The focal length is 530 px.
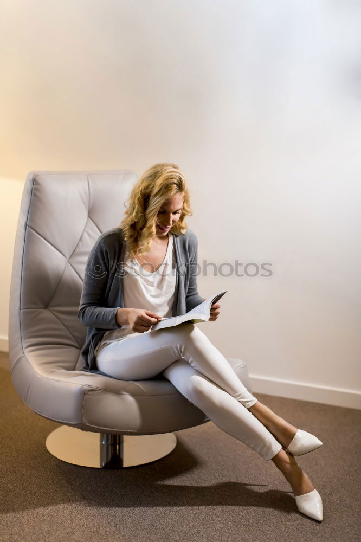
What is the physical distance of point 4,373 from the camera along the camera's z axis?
2648 mm

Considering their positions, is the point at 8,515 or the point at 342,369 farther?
the point at 342,369

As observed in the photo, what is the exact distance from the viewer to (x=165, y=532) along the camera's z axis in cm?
141

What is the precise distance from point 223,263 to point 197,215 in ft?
0.86

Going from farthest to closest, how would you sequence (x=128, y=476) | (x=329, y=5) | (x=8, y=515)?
1. (x=329, y=5)
2. (x=128, y=476)
3. (x=8, y=515)

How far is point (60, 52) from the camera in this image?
255 centimetres

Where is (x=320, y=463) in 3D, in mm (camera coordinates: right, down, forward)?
(484, 668, 1846)

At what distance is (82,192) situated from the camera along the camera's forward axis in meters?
1.97

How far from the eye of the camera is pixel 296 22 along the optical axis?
2219 millimetres

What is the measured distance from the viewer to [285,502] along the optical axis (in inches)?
61.9

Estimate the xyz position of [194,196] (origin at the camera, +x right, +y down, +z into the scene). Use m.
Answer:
(0.07, -0.36, 2.54)

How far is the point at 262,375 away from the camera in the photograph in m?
2.56

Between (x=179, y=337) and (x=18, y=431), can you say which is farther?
(x=18, y=431)

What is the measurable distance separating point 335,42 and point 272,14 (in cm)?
29

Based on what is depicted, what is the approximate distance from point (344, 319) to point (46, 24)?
195 cm

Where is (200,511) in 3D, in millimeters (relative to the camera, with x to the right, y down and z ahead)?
(58, 684, 1512)

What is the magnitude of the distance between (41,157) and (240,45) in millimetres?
1176

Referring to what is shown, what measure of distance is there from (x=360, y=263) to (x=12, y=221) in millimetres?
1838

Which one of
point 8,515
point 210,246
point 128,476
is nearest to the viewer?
point 8,515

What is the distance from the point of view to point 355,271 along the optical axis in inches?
91.8

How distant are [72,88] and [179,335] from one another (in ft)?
5.30

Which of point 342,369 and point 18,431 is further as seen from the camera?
point 342,369

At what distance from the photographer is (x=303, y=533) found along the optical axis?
4.68ft
